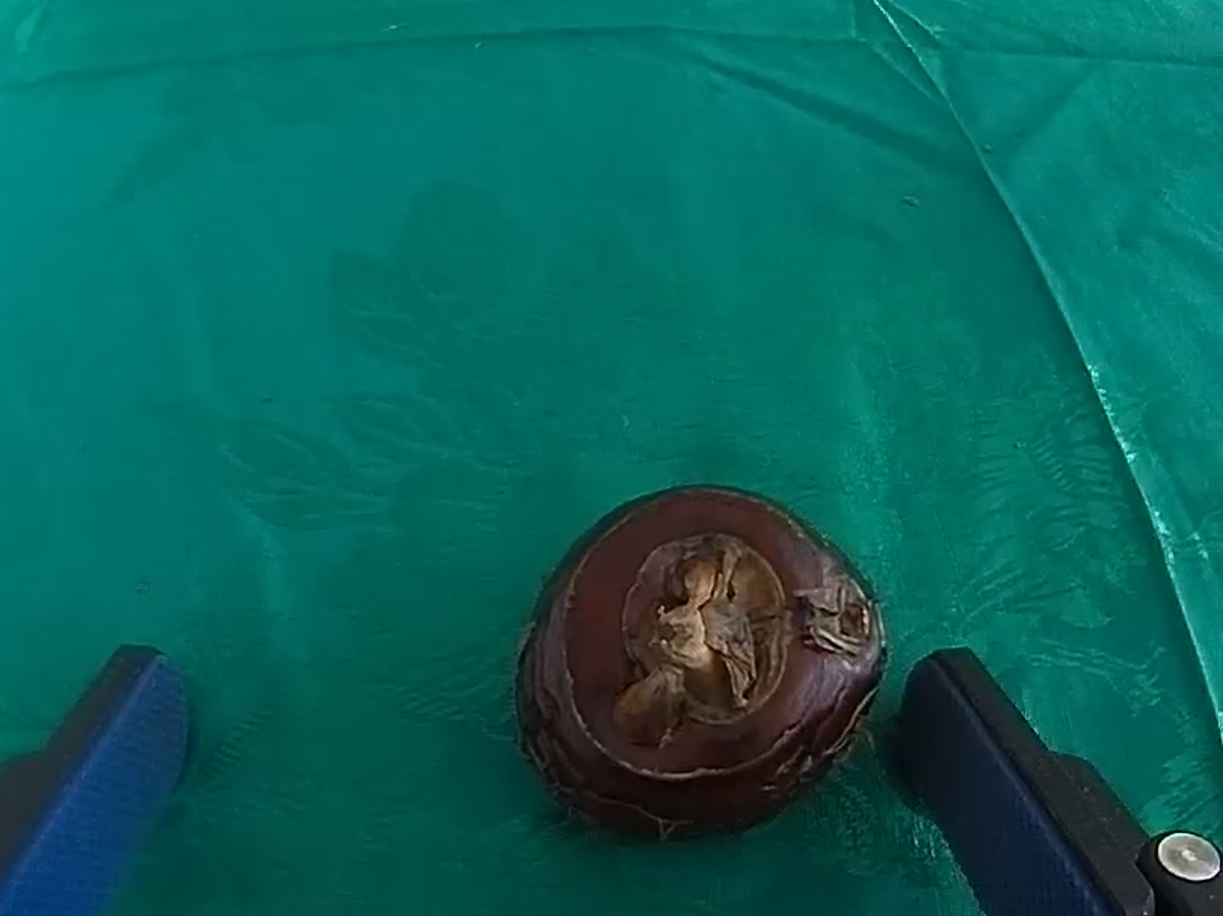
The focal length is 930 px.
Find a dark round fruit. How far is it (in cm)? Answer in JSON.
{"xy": [701, 654], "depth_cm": 9.6}
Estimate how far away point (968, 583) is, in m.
0.124
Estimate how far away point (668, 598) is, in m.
0.101
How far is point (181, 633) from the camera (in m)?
0.122
